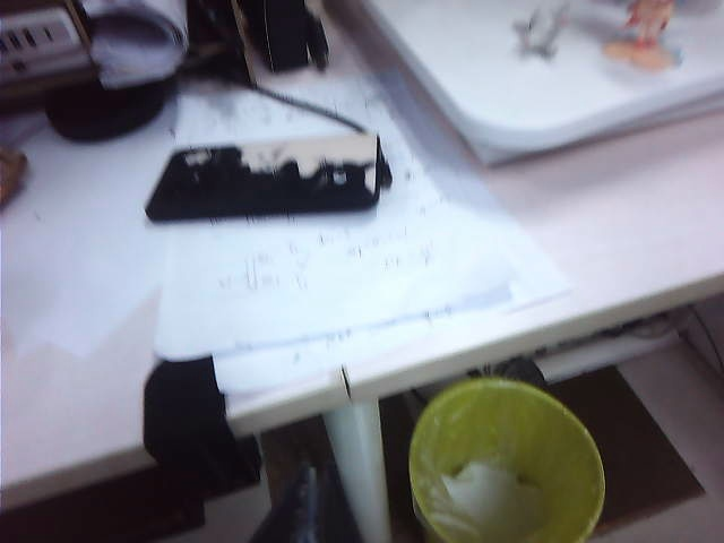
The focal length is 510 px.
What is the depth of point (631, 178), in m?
0.37
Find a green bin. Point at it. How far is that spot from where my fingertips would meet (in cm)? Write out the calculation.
Where the fingertips would meet: pixel (320, 470), depth ≈ 9.6 cm
Green bin: pixel (506, 464), depth ≈ 84.2 cm
Ahead = object depth − fingertip depth = 84.2 − 9.6 = 74.6 cm
Right of the fingertips ≈ 23.3 cm
Down from the fingertips ≈ 28.0 cm
Straight-line distance = √(ahead² + right² + down²) = √(74.6² + 23.3² + 28.0²) = 83.0 cm
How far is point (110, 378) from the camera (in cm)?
28.3
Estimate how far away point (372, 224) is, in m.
0.35
